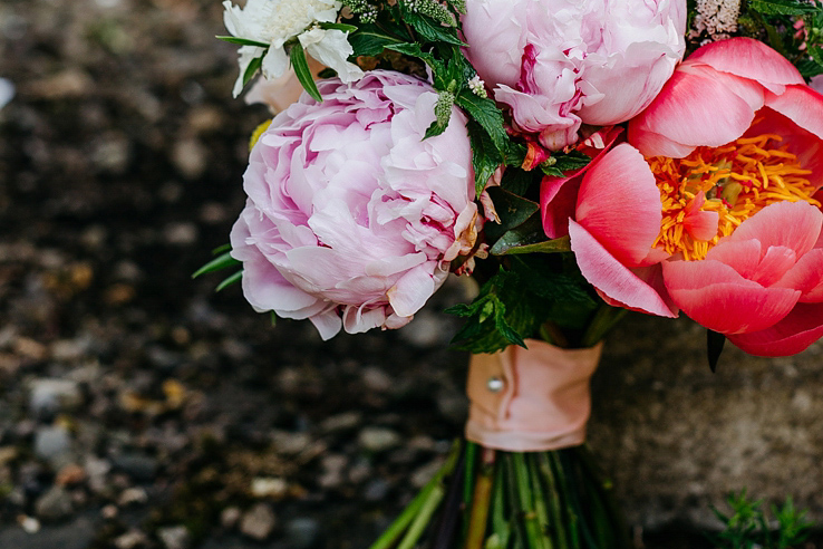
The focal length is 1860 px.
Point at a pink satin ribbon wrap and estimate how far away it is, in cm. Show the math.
Location: (530, 396)
Edges: (468, 414), (591, 377)
Apparent size = sqrt((591 - 468)^2 + (414 - 377)^2) = 128 px
Real size ≈ 5.5 cm
Distance = focal length * real size / apparent size = 1860 * 5.5 / 128 = 79.9 cm
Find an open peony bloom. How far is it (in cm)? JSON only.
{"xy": [726, 205], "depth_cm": 70.4}
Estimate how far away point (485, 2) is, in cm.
65.9
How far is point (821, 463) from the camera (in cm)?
93.3
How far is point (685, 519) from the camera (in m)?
0.934
